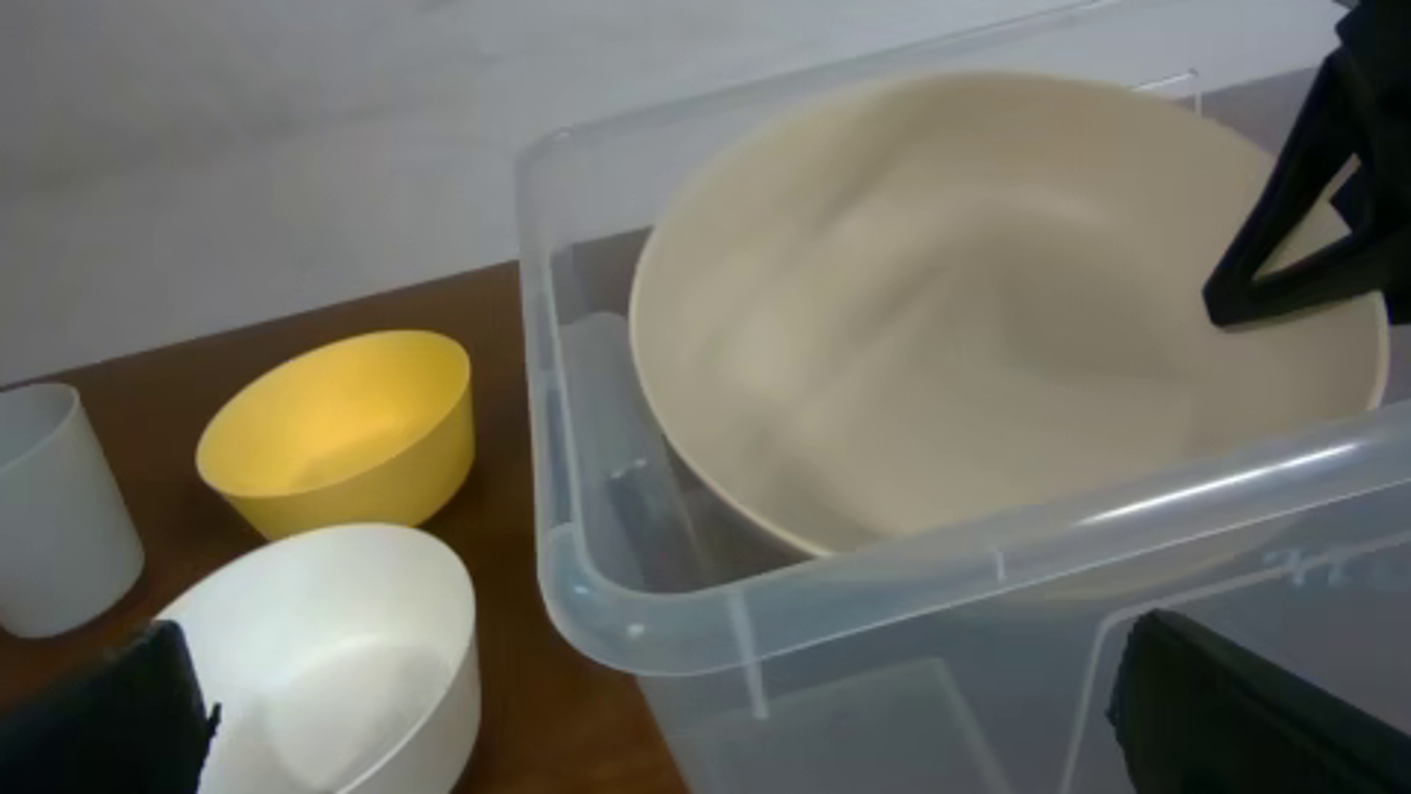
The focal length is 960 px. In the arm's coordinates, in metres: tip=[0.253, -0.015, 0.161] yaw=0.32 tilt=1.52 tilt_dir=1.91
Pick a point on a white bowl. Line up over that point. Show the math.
White bowl: at (329, 627)
Where the gripper would land: below the picture
Offset right in the picture ≈ -0.155 m
Offset up in the picture ≈ 0.178 m
Picture right, in the arm's axes = (cos(yaw), sin(yaw)) = (cos(0.32), sin(0.32)) = (0.949, 0.315)
Picture up, in the arm's axes = (-sin(yaw), cos(yaw)) = (-0.315, 0.949)
Move = offset right * picture right + offset up * picture up = -0.155 * (0.949, 0.315) + 0.178 * (-0.315, 0.949) = (-0.203, 0.120) m
Goal = tip + move = (0.253, -0.015) + (-0.203, 0.120) = (0.050, 0.105) m
Length of the move = sqrt((-0.203)^2 + 0.120^2) = 0.236 m
Already lined up (within 0.02 m)? 0.236 >= 0.02, so no
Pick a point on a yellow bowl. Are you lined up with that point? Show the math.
Yellow bowl: at (343, 441)
Where the gripper would land: below the picture
Offset right in the picture ≈ -0.187 m
Offset up in the picture ≈ 0.297 m
Picture right, in the arm's axes = (cos(yaw), sin(yaw)) = (cos(0.32), sin(0.32)) = (0.949, 0.315)
Picture up, in the arm's axes = (-sin(yaw), cos(yaw)) = (-0.315, 0.949)
Move = offset right * picture right + offset up * picture up = -0.187 * (0.949, 0.315) + 0.297 * (-0.315, 0.949) = (-0.271, 0.223) m
Goal = tip + move = (0.253, -0.015) + (-0.271, 0.223) = (-0.018, 0.208) m
Length of the move = sqrt((-0.271)^2 + 0.223^2) = 0.351 m
Lined up (within 0.02 m)? 0.351 >= 0.02, so no
